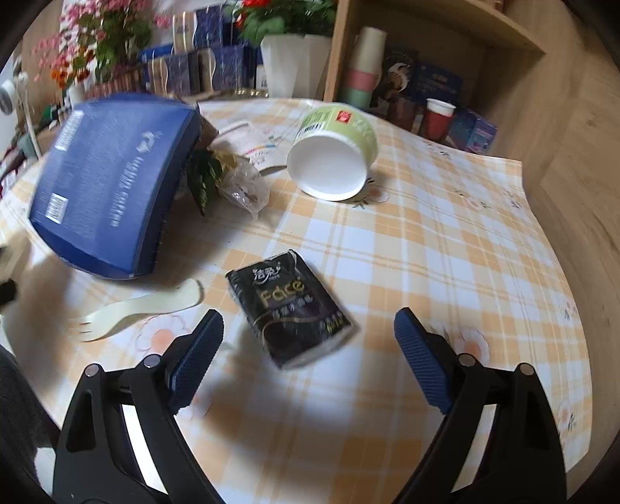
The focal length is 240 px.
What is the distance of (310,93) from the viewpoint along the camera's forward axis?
449mm

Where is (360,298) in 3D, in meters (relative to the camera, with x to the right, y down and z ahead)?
(0.035, 0.034, 0.159)

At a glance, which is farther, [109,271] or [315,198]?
[315,198]

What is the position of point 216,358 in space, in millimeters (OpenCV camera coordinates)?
(-54, 64, 120)

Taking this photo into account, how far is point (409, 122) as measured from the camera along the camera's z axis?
1.498 ft

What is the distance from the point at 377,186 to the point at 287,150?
0.409 feet

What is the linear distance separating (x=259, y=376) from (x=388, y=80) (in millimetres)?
685

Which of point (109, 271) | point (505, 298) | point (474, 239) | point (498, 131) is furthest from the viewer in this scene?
point (498, 131)

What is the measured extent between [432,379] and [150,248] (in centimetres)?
16.3

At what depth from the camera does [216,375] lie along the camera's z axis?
113mm

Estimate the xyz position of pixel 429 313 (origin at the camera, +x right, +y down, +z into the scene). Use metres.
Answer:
(0.088, 0.048, 0.156)

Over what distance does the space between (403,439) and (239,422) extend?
9.3 centimetres

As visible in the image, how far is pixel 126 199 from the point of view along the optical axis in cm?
11.3

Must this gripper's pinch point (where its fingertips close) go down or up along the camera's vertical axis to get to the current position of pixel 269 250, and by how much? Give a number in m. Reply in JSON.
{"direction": "up", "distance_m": 0.035}

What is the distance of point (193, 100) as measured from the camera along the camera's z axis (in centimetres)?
56.0

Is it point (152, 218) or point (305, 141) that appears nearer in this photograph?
point (152, 218)

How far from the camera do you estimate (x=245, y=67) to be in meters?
0.569

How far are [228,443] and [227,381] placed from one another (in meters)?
0.037

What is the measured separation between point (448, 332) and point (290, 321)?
4.58 inches

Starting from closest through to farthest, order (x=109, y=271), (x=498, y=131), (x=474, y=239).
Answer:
(x=109, y=271) < (x=474, y=239) < (x=498, y=131)

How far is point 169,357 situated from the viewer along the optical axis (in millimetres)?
68

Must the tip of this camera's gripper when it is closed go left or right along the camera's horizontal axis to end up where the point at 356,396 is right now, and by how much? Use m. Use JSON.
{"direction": "right", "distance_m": 0.025}

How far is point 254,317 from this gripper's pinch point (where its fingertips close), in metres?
0.032

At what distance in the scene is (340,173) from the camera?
7.81 inches

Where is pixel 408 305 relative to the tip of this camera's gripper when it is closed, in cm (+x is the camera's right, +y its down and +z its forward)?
(6.9, 0.5, 2.9)

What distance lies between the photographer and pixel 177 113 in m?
0.120

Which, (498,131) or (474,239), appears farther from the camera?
(498,131)
